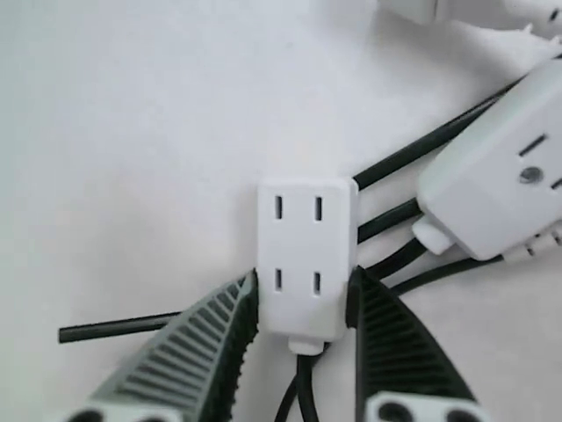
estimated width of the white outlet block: 3.0cm
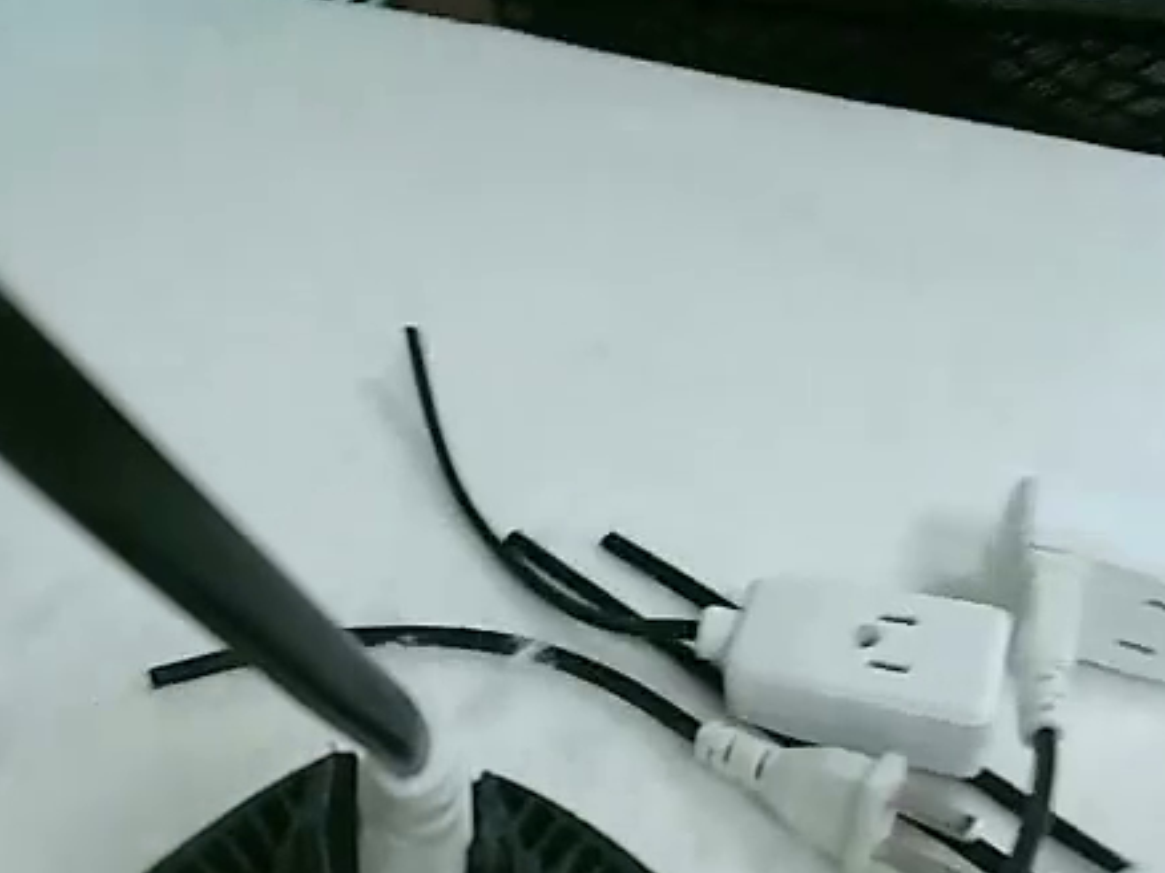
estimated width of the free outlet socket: 3.3cm
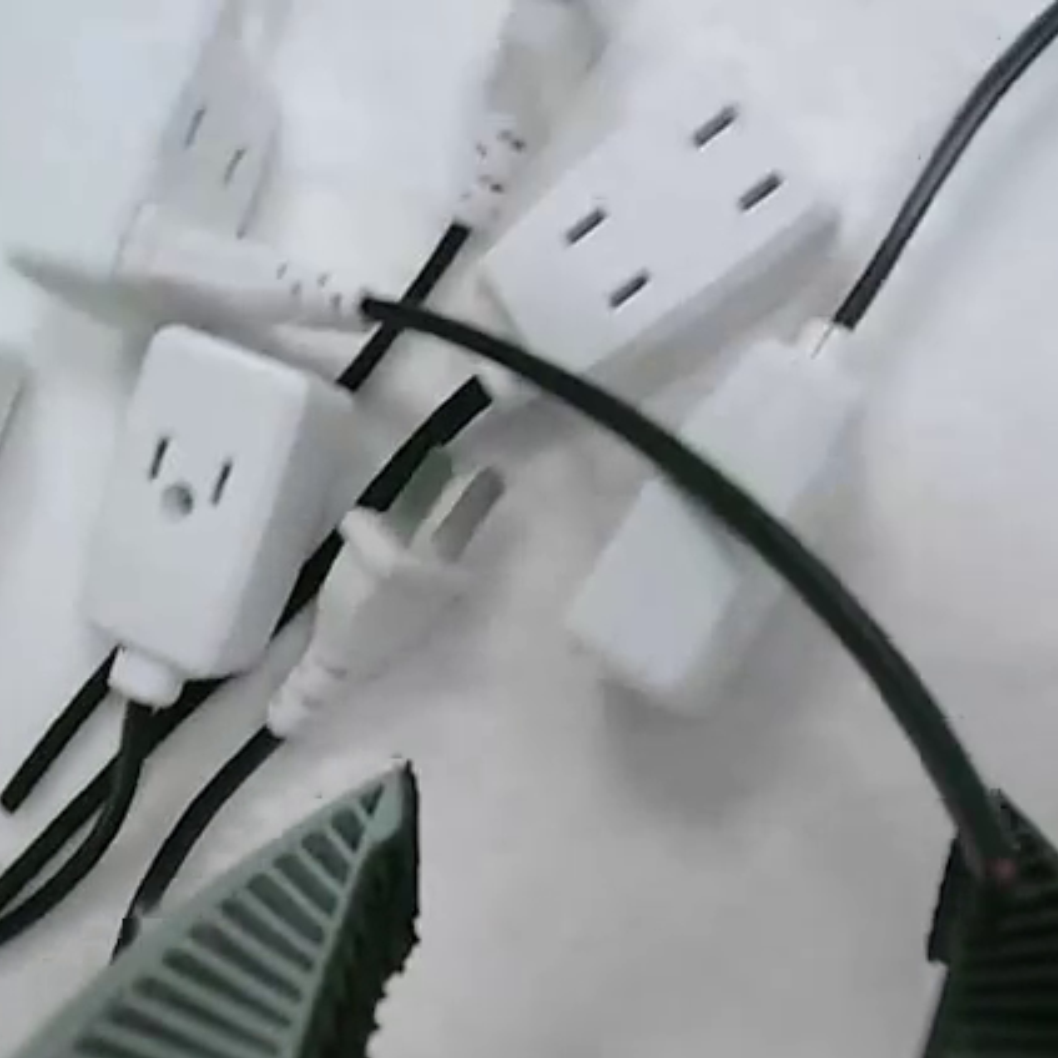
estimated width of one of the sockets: 3.1cm
